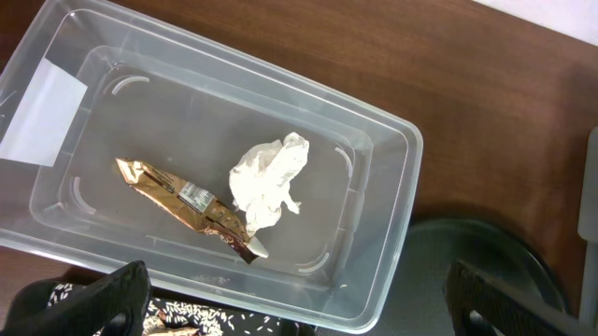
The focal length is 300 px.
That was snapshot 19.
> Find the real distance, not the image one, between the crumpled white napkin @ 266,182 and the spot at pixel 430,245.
22.7cm.
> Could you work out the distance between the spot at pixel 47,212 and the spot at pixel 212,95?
19.7cm.
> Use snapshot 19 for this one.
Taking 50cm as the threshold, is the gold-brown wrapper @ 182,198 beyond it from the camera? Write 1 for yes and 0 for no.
0
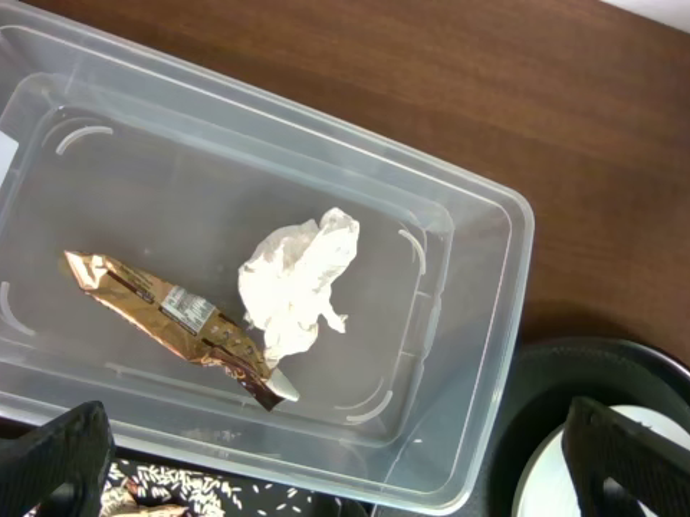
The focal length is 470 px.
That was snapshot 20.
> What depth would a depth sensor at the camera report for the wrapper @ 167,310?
29.6cm.
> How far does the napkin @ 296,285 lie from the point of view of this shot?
30.1cm.
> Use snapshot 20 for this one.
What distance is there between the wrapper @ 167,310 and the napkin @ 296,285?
8.4cm.
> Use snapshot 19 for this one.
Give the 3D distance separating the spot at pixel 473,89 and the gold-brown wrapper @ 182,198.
40.0cm.
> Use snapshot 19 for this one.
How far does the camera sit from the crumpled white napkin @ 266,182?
30.0cm.
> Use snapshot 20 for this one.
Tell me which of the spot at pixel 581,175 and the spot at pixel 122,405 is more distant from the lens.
The spot at pixel 581,175.
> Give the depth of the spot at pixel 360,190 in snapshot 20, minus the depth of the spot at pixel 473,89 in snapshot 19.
-6.4cm.
